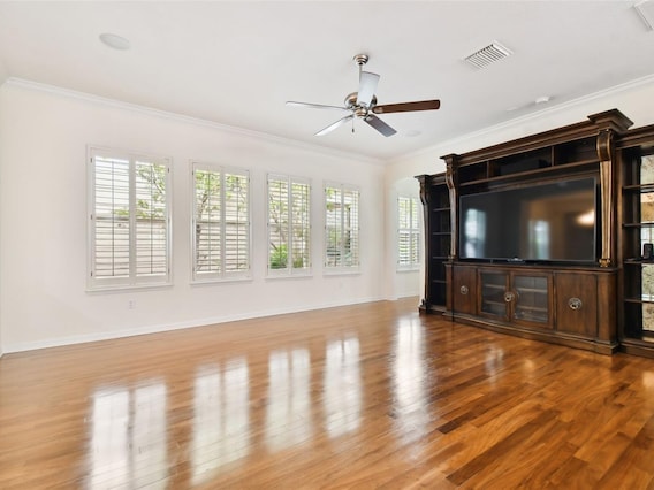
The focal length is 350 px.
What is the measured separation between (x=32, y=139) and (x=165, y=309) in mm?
2565

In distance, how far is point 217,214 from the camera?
5468 millimetres

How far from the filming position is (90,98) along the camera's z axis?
4.54m

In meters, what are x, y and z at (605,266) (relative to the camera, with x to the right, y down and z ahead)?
(3.00, 0.23, 3.68)

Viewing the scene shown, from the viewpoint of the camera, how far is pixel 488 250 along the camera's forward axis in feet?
16.4

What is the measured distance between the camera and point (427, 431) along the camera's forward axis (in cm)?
216

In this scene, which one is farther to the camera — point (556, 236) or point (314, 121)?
point (314, 121)

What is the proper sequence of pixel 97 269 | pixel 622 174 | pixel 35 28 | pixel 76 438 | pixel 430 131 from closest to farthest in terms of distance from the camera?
pixel 76 438
pixel 35 28
pixel 622 174
pixel 97 269
pixel 430 131

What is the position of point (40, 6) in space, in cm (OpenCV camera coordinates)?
(-225, -188, 287)

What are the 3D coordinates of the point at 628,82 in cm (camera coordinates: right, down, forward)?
(345, -187, 390)

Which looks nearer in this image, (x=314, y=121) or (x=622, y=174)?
(x=622, y=174)

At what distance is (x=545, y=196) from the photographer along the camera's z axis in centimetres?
433

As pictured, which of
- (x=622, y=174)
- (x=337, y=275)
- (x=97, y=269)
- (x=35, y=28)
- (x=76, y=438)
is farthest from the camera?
(x=337, y=275)

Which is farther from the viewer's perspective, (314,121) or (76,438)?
(314,121)

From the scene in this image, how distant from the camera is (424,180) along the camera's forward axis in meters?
6.03

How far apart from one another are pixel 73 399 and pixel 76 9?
3.06 metres

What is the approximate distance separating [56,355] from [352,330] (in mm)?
3380

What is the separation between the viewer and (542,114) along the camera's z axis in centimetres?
480

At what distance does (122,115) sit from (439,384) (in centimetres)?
502

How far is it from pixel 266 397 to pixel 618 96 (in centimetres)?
513

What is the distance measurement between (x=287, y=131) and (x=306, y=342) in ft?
11.1

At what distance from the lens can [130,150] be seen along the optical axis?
4.84m

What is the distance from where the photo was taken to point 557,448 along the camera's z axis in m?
1.96
